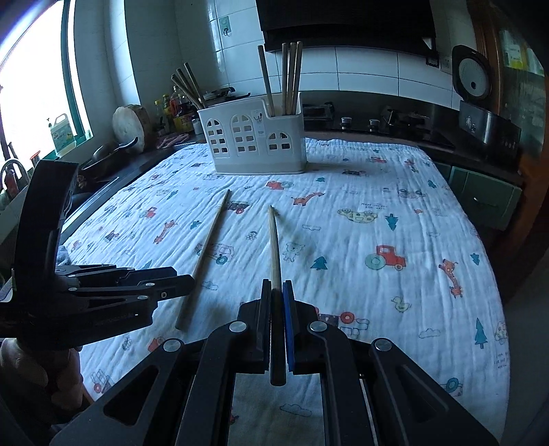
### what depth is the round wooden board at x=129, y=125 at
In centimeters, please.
78.4 cm

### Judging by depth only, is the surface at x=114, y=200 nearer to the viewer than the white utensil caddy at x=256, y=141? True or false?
False

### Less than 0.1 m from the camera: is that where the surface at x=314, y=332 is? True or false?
True

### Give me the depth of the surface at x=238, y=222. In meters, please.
0.276 m

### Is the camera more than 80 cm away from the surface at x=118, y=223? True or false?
False

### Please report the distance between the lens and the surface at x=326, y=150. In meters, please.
0.446 m

